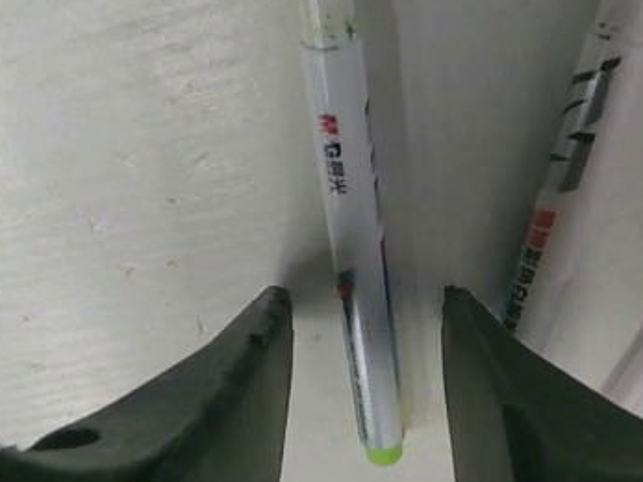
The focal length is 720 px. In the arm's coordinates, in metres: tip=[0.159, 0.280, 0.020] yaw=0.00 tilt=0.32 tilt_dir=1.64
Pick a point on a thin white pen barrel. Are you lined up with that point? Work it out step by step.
Thin white pen barrel: at (332, 62)
Spot straight below the gripper: (368, 301)
Gap right in the image ≈ -0.006 m
Gap up in the image ≈ 0.054 m
Image right, in the arm's axes = (cos(yaw), sin(yaw)) = (cos(0.00), sin(0.00)) = (1.000, 0.000)
Image up, in the arm's axes = (-sin(yaw), cos(yaw)) = (0.000, 1.000)
Move = gap right · image right + gap up · image up = -0.006 · (1.000, 0.000) + 0.054 · (0.000, 1.000) = (-0.006, 0.054) m
New position = tip + move = (0.159, 0.280) + (-0.006, 0.054) = (0.153, 0.334) m
Distance to move = √((-0.006)² + 0.054²) = 0.054 m
Lined up (within 0.02 m)? 0.054 ≥ 0.02, so no
